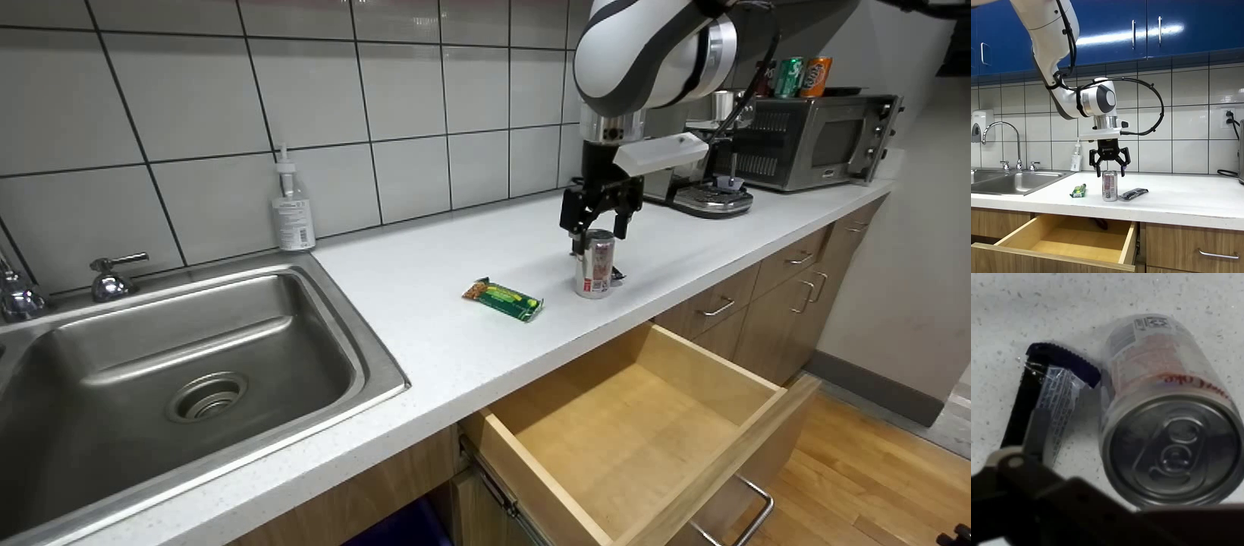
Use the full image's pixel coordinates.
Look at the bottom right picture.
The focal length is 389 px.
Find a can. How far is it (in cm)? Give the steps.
Location: (1173, 411)
Edge pixels: (1101, 412), (1236, 406)
Size in pixels = sqrt((1236 - 1101)**2 + (412 - 406)**2) = 135 px
Real size ~ 5.0 cm
Distance = focal length * real size / size in pixels = 389 * 5.0 / 135 = 14.4 cm
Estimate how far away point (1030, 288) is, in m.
0.225
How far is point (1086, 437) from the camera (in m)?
0.264
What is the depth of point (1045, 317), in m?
0.232
